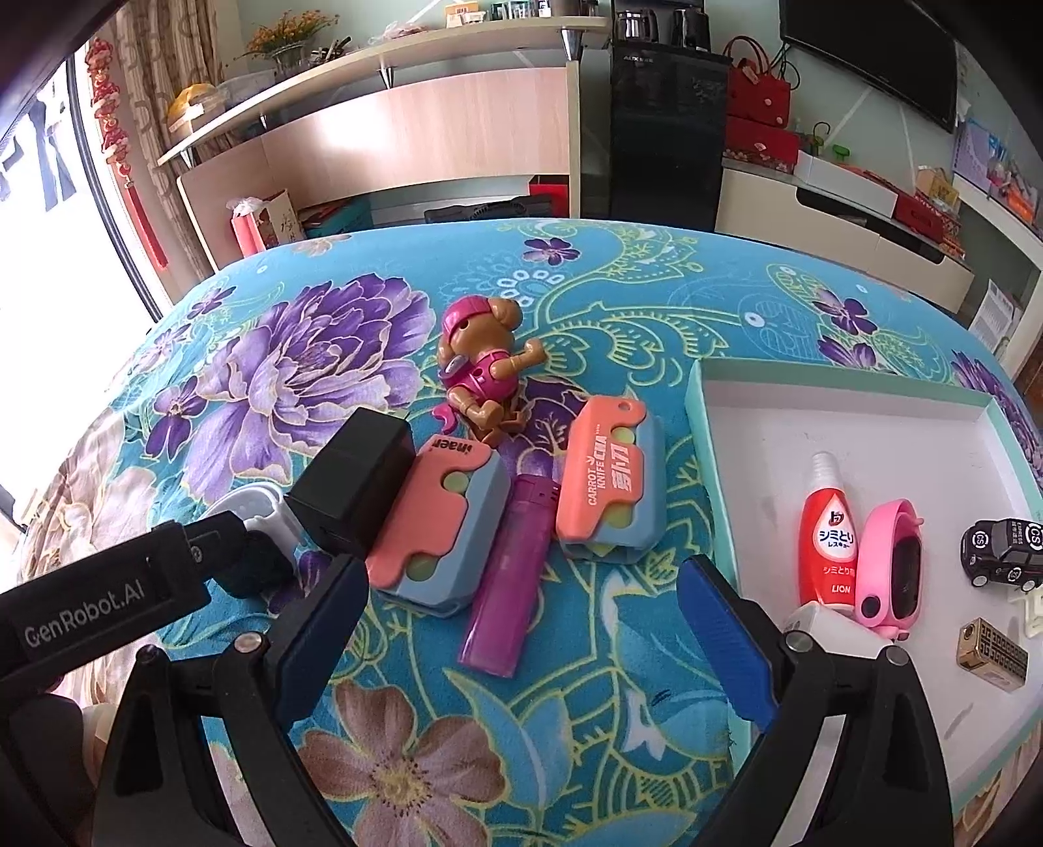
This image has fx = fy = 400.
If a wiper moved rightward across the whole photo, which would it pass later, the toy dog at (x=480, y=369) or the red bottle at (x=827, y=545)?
The red bottle
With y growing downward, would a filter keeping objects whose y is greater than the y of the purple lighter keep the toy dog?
No
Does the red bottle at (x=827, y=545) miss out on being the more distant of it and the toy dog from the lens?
Yes
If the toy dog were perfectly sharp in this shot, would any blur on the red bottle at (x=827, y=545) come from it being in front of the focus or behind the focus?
In front of the focus
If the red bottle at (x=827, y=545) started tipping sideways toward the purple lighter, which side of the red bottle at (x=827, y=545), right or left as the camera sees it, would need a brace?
Left
